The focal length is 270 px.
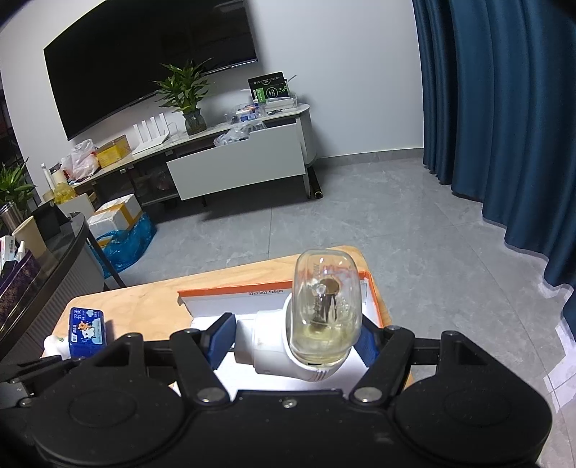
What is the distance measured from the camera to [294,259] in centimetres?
40.1

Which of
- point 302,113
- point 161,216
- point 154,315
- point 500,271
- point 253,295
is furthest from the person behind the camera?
point 161,216

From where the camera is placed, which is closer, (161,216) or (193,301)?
(193,301)

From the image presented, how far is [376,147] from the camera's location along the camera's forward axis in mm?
1551

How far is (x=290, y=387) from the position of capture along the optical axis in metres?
0.23

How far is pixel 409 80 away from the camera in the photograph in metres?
1.23

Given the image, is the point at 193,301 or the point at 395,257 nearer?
the point at 193,301

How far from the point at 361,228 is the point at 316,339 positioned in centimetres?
104.4

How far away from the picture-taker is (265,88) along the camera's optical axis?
1.23 metres

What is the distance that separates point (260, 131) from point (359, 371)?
3.326ft

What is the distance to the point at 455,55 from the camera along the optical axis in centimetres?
81.4

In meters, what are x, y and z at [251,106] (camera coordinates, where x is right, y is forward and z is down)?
(-0.200, 1.255, -0.770)

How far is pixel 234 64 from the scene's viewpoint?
1162mm

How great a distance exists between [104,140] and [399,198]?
187.7cm

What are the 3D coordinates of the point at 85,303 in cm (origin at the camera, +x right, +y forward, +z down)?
(-40.8, 41.3, 10.1)

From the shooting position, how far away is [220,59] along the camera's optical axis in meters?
1.14

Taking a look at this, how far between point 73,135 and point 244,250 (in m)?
1.57

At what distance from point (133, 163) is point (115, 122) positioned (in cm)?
51.1

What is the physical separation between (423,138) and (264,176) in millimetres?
1109

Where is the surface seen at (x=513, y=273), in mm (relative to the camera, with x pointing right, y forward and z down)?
(804, 712, 75)

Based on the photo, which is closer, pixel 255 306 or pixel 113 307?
pixel 255 306

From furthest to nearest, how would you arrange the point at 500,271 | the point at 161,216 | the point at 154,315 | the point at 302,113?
the point at 161,216 → the point at 302,113 → the point at 500,271 → the point at 154,315

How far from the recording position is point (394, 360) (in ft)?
0.23
